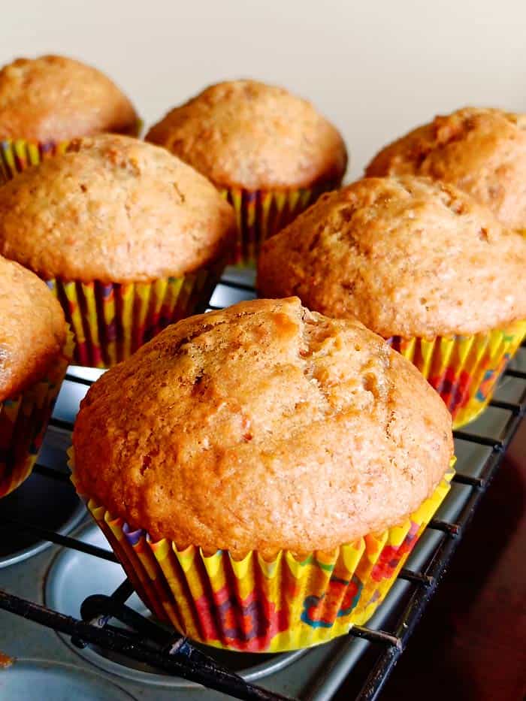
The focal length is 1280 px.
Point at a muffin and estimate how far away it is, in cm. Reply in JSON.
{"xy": [261, 472], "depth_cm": 23.0}
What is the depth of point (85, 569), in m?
0.293
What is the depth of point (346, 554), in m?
0.235
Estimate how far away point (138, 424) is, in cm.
24.0
